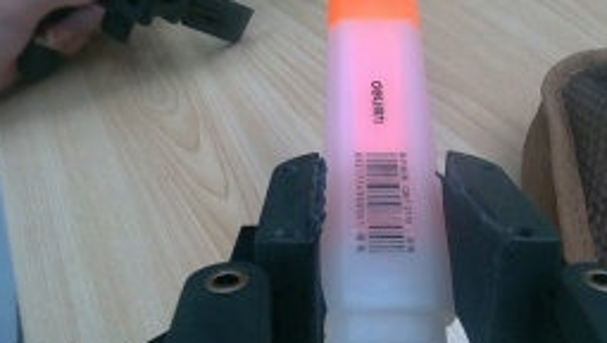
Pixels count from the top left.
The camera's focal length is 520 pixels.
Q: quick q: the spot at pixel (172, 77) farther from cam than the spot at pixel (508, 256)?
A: Yes.
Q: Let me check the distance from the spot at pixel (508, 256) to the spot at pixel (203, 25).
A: 0.276 meters.
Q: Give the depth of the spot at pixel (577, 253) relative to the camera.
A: 0.153 meters.
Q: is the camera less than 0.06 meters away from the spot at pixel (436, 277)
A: No.
